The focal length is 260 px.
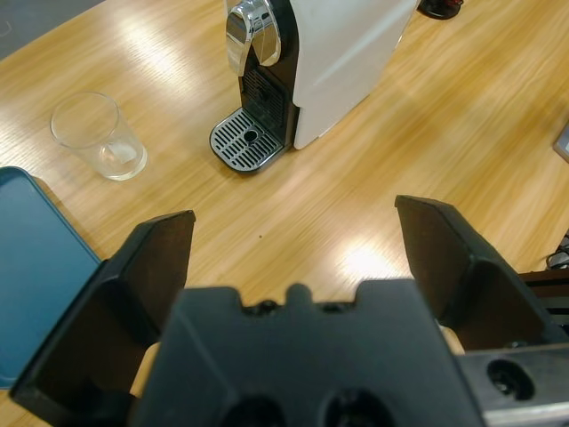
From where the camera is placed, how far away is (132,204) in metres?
0.345

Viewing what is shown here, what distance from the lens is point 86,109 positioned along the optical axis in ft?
1.004

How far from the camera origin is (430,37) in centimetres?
47.9

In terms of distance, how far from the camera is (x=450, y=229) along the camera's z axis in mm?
83

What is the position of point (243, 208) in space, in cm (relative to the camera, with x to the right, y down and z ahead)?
(-6.5, -3.0, 36.0)

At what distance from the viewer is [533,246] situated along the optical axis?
392 mm

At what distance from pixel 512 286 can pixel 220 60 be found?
481mm

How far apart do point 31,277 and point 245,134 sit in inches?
12.42

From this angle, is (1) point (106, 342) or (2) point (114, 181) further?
(2) point (114, 181)

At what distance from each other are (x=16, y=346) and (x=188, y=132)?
33.3cm

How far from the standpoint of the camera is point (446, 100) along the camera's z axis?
0.445 metres

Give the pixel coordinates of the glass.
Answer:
(99, 137)

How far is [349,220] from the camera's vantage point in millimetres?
373

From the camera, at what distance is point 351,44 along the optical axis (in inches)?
10.32

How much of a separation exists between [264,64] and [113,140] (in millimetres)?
183

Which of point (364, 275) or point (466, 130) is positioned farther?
point (466, 130)

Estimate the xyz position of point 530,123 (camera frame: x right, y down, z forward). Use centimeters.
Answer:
(42.1, -18.9, 45.4)

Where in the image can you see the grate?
[250,143]

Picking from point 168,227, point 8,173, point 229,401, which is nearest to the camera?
point 229,401
